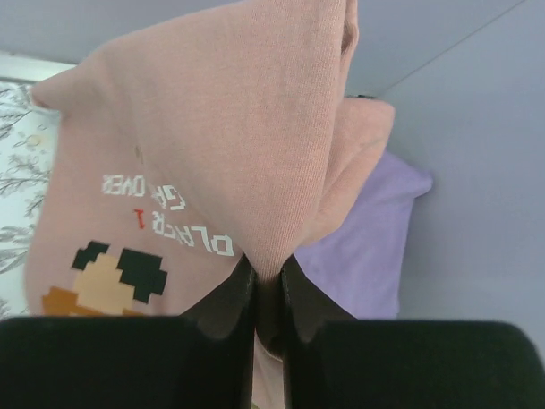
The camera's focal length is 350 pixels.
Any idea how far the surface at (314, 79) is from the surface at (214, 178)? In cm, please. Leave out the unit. 5.3
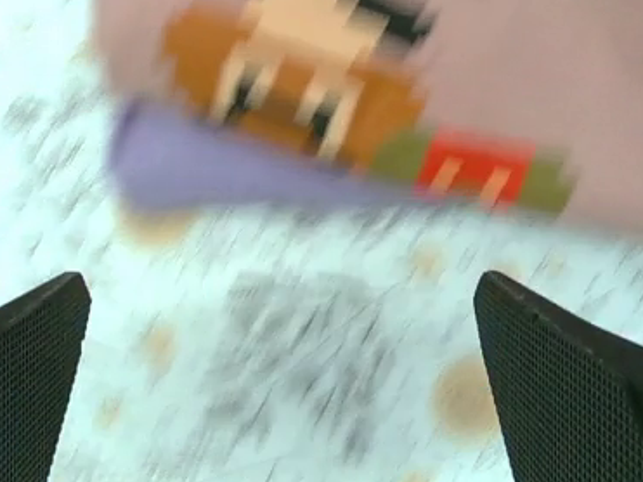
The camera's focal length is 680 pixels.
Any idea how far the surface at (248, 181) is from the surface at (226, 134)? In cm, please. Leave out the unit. 2.4
